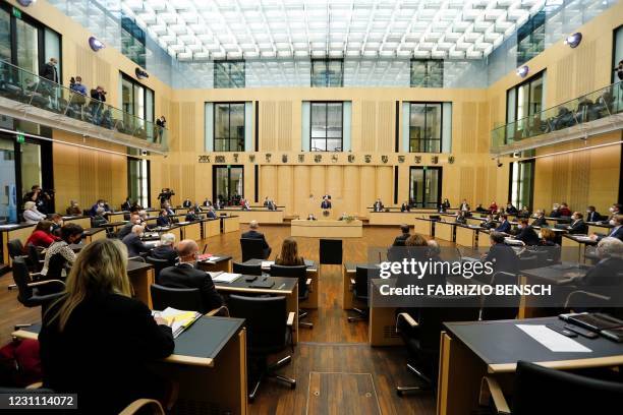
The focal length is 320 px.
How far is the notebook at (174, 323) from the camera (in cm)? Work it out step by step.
Opposite edges: (152, 315), (202, 315)
Real span ≈ 33.5 cm
Span in the image = 202 − 152 = 50 px
Depth = focal length × real span / span in the image = 320 × 33.5 / 50 = 214.4 cm
